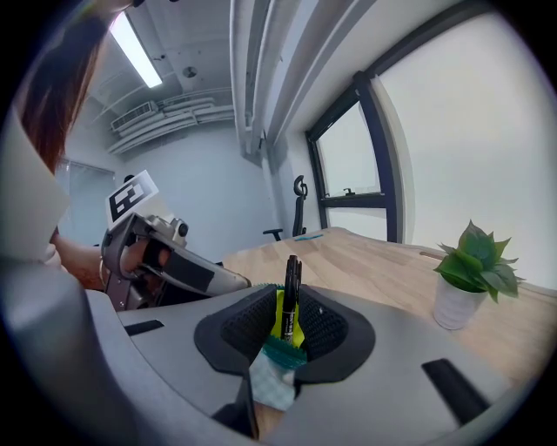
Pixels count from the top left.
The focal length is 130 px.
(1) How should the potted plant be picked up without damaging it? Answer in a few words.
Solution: Grip the white pot, not the leaves
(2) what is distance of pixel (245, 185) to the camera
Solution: 90.6 inches
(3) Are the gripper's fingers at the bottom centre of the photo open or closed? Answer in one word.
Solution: Closed
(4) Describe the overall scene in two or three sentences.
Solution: A wide-angle wrist view shows a gripper over a light wooden table in a bright room with white walls, windows and exposed pipes on the ceiling. A leafy green plant in a white pot stands on the right side of the table. On the left, someone's hand holds another gripper-like device with a black-and-white square marker on it.
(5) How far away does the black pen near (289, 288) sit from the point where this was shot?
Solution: 4.3 inches
